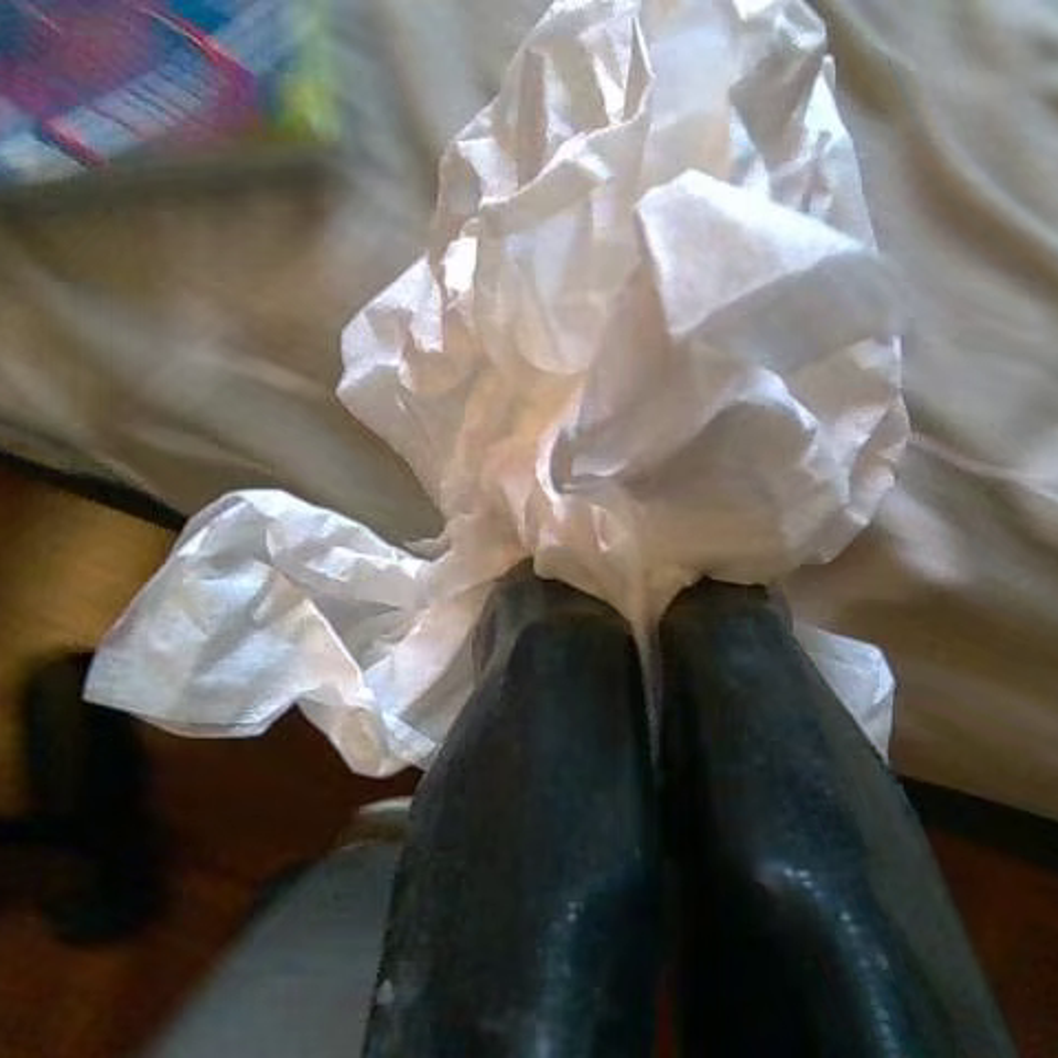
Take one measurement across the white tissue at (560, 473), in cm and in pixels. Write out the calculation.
Actual size ≈ 9.3 cm
Endpoints: (356, 767), (831, 85)
Apparent size = √((831 - 356)² + (767 - 85)²) = 831 px
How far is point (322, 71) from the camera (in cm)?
22.6
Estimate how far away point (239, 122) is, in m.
0.223
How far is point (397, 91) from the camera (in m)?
0.229
